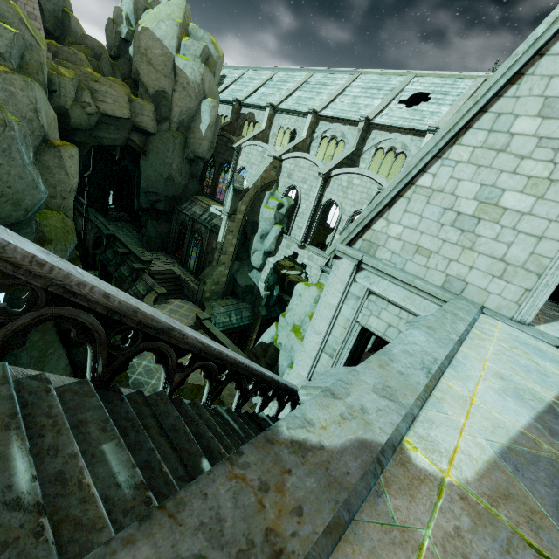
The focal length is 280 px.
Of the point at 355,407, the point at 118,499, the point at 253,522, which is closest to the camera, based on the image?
the point at 253,522

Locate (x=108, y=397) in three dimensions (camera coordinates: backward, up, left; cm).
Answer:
(-310, -131, 189)

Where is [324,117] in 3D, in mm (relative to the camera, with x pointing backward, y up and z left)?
(-27234, 15787, -4383)

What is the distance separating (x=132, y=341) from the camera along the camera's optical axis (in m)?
3.24

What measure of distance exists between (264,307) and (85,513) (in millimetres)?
28292

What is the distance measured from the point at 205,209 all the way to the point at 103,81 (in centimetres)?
1291

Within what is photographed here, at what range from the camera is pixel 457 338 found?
12.0ft

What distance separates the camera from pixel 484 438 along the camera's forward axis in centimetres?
212

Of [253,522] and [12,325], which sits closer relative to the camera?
[253,522]

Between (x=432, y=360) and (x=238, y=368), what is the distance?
3282mm

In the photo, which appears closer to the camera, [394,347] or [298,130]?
[394,347]

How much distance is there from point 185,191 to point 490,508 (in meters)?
33.9

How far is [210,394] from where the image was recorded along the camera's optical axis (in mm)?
4859

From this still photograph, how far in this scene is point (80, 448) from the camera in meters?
2.34

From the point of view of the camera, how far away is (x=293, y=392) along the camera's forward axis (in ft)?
24.3

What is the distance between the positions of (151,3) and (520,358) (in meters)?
46.4

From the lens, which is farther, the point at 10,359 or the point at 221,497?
the point at 10,359

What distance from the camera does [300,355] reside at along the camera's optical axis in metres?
9.08

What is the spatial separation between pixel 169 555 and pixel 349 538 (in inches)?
29.9

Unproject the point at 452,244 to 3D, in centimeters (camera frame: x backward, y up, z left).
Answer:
(-629, 80, -390)

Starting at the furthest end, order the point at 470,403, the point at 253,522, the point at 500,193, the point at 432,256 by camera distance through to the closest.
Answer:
the point at 432,256 → the point at 500,193 → the point at 470,403 → the point at 253,522

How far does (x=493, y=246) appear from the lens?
5832 mm

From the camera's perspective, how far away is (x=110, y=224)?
3481 cm
